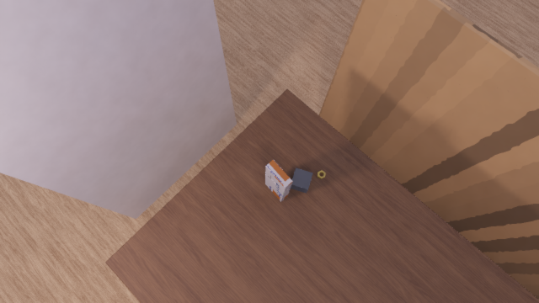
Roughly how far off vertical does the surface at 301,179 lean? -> 90°
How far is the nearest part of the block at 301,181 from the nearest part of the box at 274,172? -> 2cm
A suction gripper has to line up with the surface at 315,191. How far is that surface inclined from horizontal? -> 0°
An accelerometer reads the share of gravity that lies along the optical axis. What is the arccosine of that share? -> 18°
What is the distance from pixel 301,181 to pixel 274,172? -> 15cm
